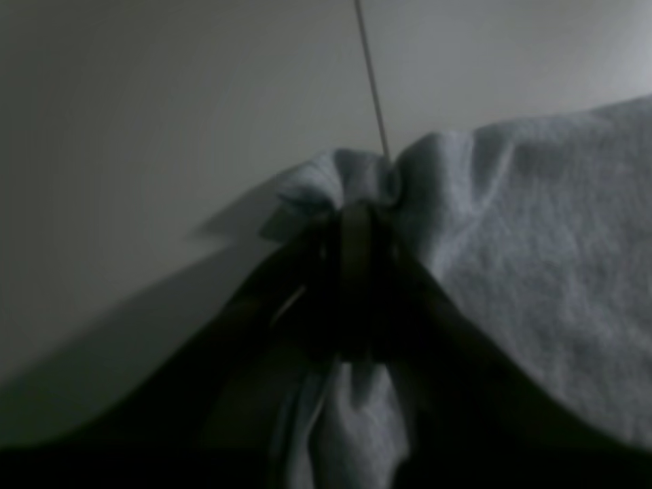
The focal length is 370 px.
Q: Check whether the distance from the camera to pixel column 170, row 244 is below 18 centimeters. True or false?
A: True.
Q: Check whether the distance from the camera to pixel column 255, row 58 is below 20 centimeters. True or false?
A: True.
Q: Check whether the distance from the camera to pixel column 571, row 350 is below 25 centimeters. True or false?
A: True.
